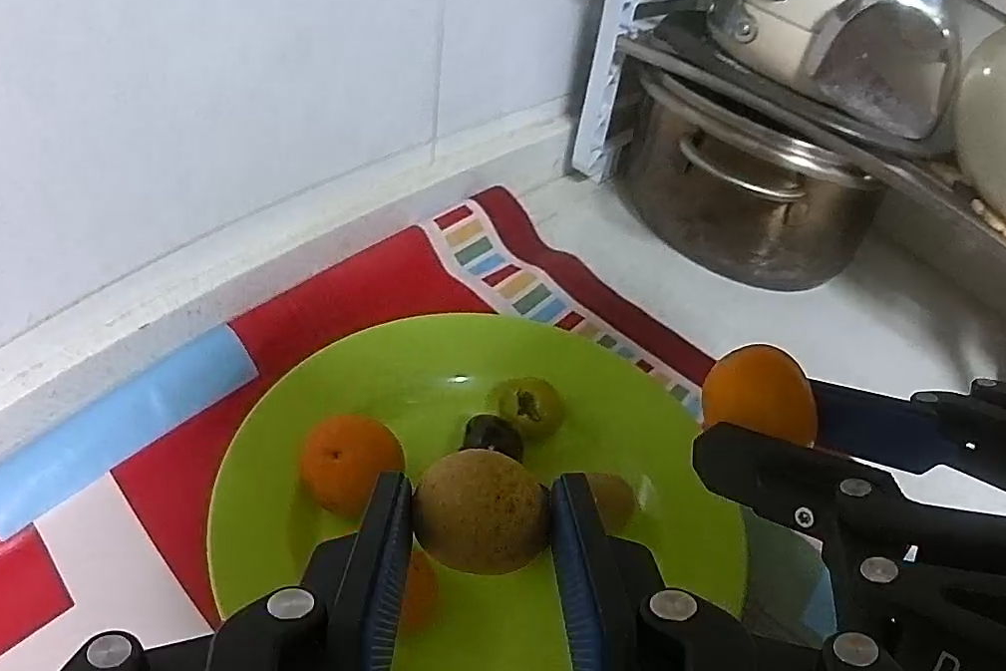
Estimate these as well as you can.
measured depth of the speckled brown-yellow fruit at column 479, row 505: 107 mm
width across the speckled brown-yellow fruit at column 479, row 505: 24 mm
